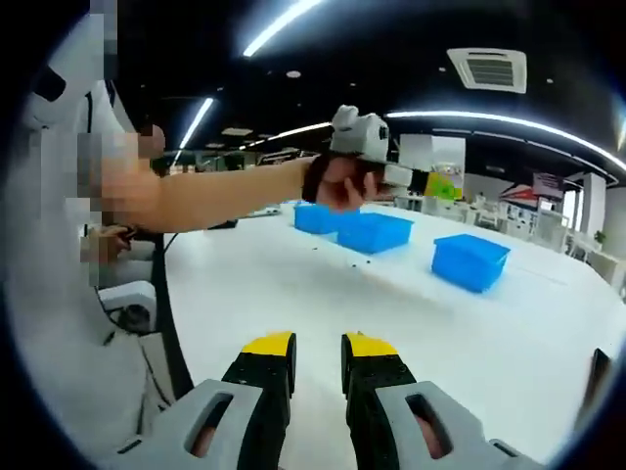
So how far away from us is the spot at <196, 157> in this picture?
4.552 metres

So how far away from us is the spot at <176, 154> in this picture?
4.314 metres

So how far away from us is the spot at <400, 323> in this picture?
0.191 metres

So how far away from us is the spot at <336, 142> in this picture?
0.260 metres

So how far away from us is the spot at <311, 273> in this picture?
0.299 metres

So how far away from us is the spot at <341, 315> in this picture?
0.205 metres

